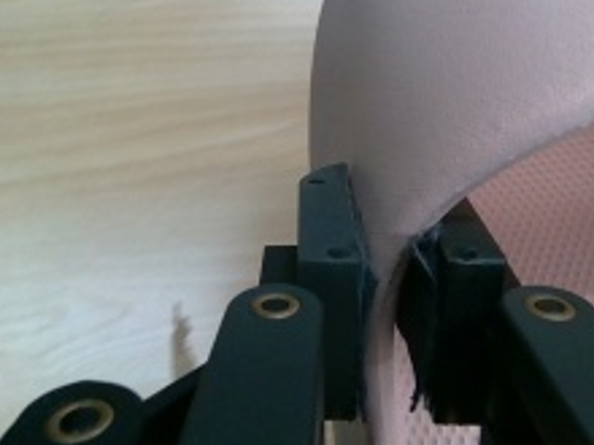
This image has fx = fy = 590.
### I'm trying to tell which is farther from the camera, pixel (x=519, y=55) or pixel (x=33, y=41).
pixel (x=33, y=41)

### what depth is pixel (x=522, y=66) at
roughly 81 mm

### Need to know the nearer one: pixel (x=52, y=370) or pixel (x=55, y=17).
pixel (x=52, y=370)

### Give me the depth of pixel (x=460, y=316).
roughly 80 mm

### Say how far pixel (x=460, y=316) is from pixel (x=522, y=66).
roughly 36 mm

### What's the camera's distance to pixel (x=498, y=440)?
roughly 76 mm

